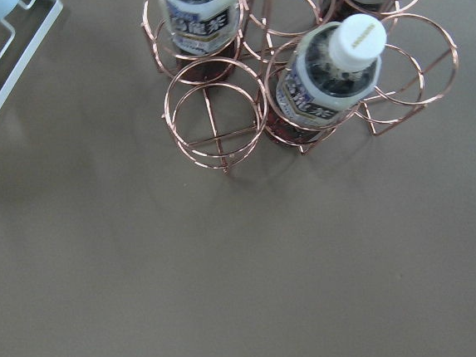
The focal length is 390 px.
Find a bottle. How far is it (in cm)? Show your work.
Pixel: (331, 70)
Edges: (291, 56), (362, 98)
Span in the image = sqrt((362 - 291)^2 + (98 - 56)^2) = 82 px
Physical span: about 5.7 cm
Depth = focal length * physical span / span in the image = 390 * 5.7 / 82 = 27.1 cm
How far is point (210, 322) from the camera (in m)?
0.401
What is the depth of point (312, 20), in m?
0.466
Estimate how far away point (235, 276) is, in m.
0.410
